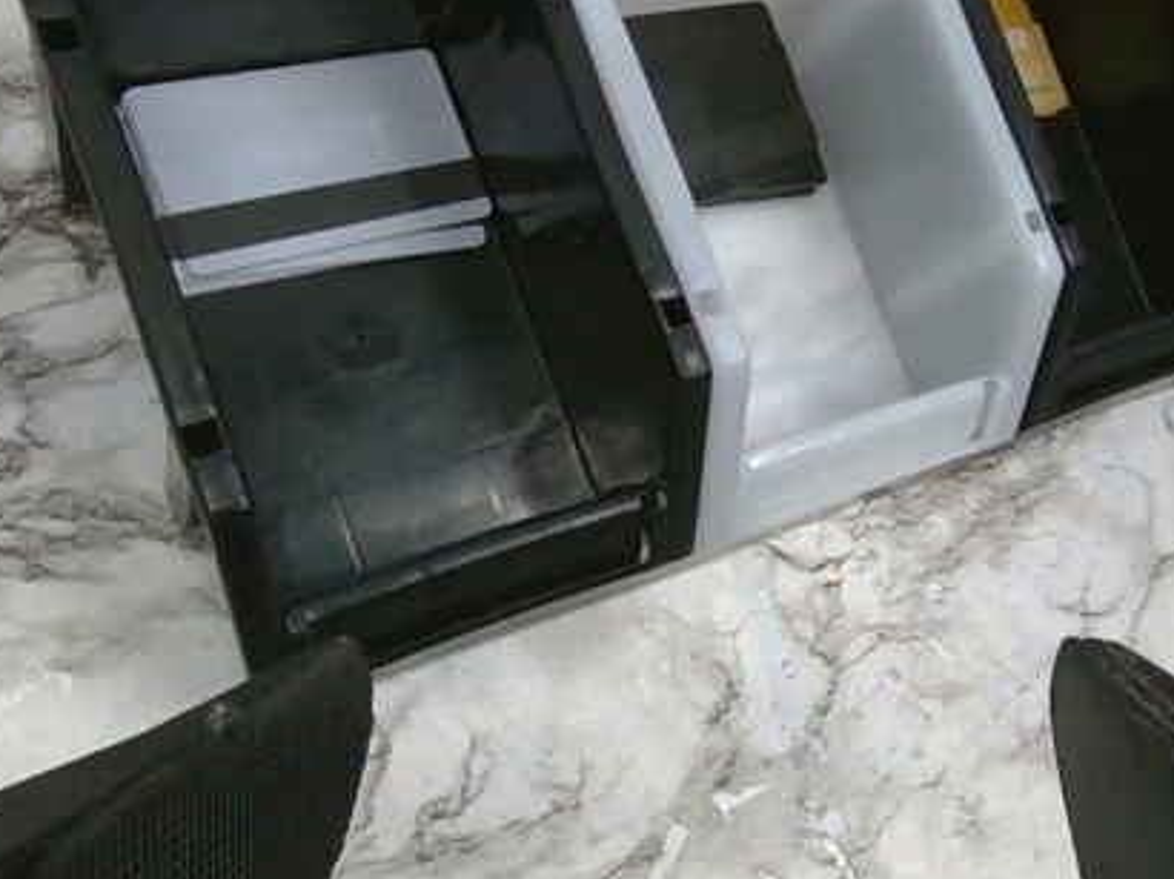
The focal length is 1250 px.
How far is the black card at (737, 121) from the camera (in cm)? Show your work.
True span ~ 6.5 cm
Edge pixels: (695, 11), (767, 198)
Span in the image = sqrt((767 - 695)**2 + (198 - 11)**2) = 200 px
Depth = focal length * true span / span in the image = 1250 * 6.5 / 200 = 40.6 cm
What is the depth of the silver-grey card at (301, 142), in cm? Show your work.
True span ~ 5.3 cm
Edge pixels: (285, 67), (324, 249)
Span in the image = sqrt((324 - 285)**2 + (249 - 67)**2) = 186 px
Depth = focal length * true span / span in the image = 1250 * 5.3 / 186 = 35.6 cm
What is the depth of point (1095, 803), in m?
0.132
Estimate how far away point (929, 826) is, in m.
0.397
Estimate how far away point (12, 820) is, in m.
0.089
